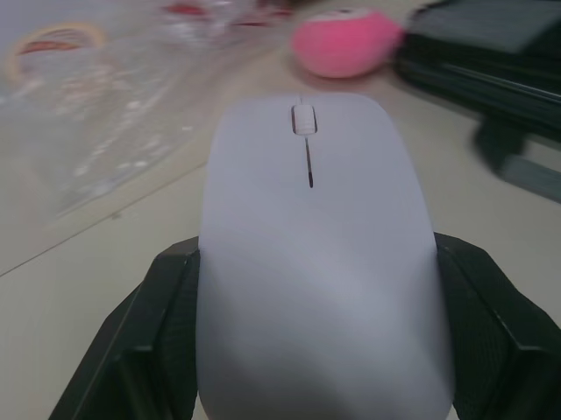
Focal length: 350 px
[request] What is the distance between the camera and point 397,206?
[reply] 0.085 m
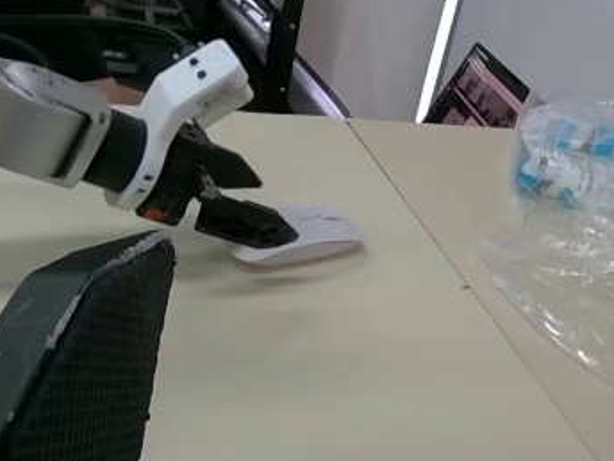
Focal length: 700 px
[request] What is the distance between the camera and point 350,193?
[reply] 0.641 m
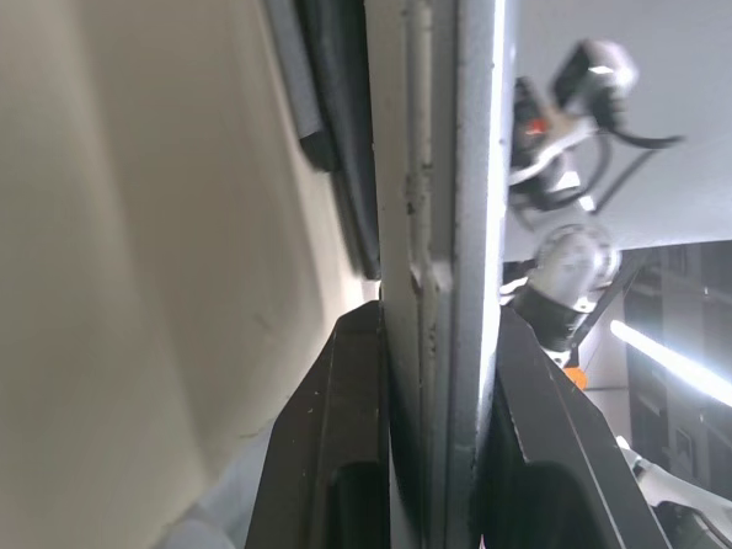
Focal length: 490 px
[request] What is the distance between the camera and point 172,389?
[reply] 0.137 m
